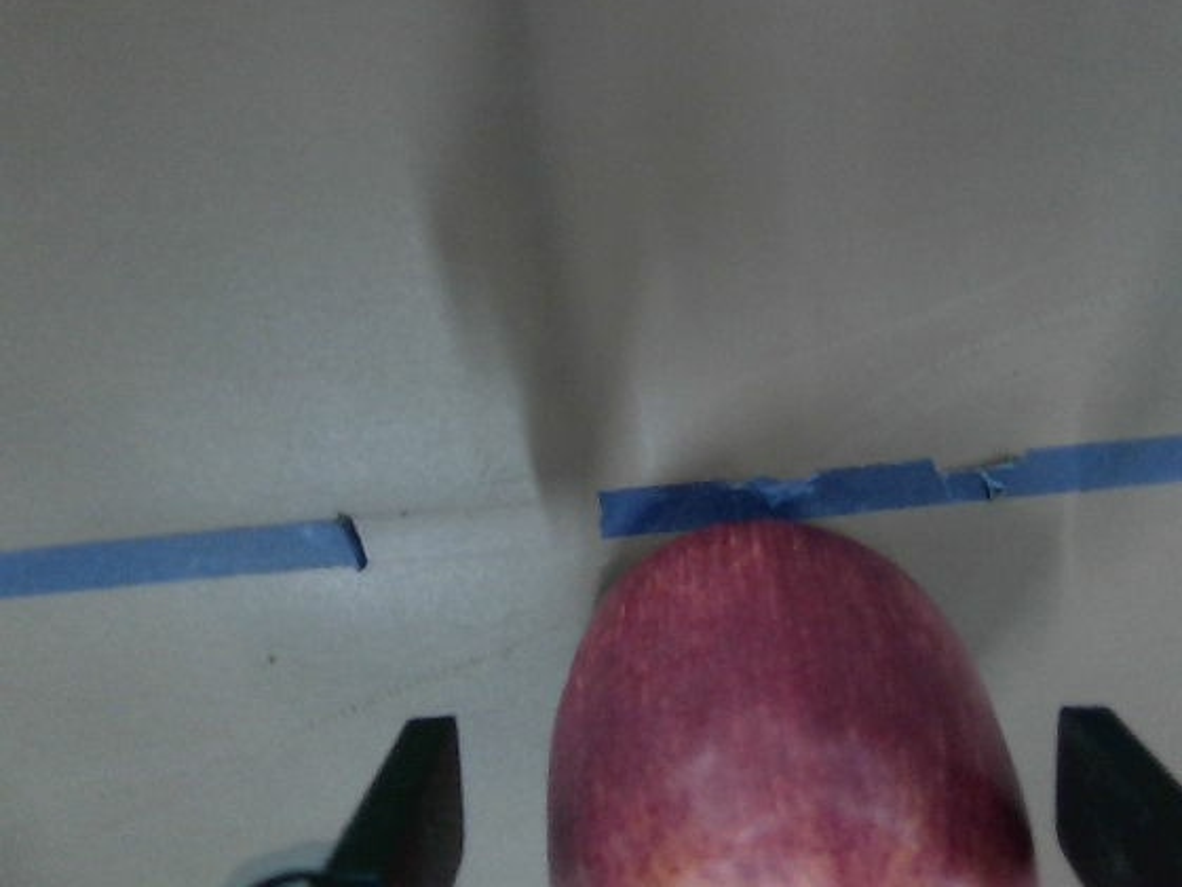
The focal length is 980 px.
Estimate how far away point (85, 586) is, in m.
0.176
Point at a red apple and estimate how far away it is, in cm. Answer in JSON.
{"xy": [775, 716], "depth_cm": 13.1}
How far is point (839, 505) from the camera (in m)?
0.176
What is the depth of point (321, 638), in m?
0.183
